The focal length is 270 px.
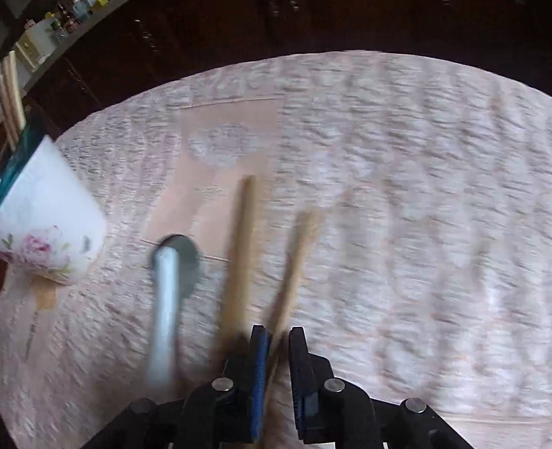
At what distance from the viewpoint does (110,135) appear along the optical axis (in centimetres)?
25.7

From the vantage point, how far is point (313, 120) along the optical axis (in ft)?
0.58

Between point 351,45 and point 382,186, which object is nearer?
point 382,186

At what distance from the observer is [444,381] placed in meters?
0.09

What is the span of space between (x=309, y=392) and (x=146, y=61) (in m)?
0.98

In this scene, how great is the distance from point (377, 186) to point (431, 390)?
0.392ft

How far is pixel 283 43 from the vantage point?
0.62 m

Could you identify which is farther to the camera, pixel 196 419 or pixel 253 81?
pixel 253 81

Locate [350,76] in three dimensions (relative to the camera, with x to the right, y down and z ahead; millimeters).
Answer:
(54, -111, 168)

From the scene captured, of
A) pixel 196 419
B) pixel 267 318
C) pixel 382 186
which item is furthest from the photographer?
pixel 382 186

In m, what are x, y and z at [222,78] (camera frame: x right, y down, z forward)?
(-0.046, -0.130, 0.206)

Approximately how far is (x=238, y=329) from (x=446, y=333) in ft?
0.36

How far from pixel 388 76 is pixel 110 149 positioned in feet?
0.93

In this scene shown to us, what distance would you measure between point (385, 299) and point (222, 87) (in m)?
0.20

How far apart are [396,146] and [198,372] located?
18.3cm

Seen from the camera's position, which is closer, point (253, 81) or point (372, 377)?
point (372, 377)

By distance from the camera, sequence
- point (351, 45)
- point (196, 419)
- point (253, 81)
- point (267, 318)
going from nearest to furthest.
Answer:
point (196, 419), point (267, 318), point (253, 81), point (351, 45)

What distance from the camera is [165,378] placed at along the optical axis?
0.411ft

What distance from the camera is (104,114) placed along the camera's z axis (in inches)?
10.49

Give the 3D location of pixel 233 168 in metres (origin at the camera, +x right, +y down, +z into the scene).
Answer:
(-0.031, -0.042, 0.194)

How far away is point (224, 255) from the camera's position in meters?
0.16

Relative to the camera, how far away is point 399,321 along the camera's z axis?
114 millimetres

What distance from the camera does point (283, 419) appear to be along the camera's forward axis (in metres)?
0.10
